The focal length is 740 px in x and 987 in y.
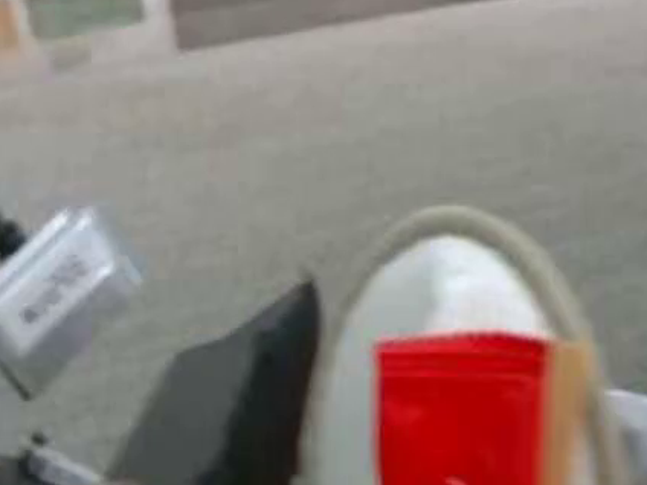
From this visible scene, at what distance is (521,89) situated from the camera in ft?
5.952

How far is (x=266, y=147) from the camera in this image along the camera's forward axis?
1662mm

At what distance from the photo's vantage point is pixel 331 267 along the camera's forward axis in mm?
1173

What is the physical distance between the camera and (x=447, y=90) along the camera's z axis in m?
1.841

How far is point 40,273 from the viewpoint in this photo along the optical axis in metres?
0.241

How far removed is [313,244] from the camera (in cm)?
125.6

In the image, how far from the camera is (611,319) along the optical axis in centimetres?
98.7

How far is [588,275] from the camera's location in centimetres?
109.1

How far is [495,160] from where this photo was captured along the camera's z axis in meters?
1.468
